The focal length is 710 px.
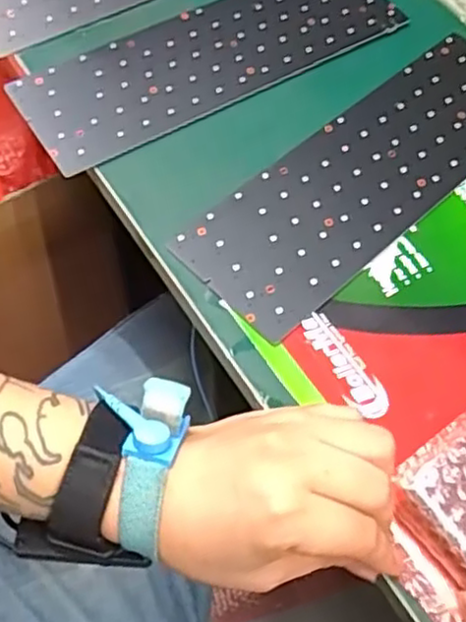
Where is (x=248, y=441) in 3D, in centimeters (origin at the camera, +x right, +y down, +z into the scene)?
(0.7, 5.6, 30.3)

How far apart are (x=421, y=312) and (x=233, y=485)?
174mm

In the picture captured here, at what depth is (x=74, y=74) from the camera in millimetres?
495

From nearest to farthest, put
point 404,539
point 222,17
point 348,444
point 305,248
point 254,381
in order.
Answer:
point 348,444
point 404,539
point 254,381
point 305,248
point 222,17

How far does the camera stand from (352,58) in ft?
1.675

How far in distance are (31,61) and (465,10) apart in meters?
0.328

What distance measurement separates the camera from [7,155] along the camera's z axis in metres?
0.954

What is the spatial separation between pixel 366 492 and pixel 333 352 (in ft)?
0.351

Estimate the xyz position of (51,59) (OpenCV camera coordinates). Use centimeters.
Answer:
(-12.8, -17.7, 50.4)

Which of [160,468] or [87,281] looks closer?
[160,468]

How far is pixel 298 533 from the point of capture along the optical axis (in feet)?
0.923

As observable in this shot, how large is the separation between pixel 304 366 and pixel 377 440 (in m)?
0.087

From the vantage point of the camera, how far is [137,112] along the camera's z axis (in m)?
0.477

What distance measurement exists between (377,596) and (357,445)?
0.758m

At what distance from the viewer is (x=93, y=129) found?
47.0 cm

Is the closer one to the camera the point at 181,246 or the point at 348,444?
the point at 348,444

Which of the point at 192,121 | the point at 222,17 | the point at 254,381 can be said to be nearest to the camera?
the point at 254,381

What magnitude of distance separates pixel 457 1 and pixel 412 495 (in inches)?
16.00

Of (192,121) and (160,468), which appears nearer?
(160,468)

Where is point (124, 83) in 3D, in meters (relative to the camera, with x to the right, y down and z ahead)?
(-0.075, -0.156, 0.491)

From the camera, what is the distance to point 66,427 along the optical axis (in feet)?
1.077

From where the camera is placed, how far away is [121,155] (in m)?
0.461

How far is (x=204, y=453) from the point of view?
1.033 ft
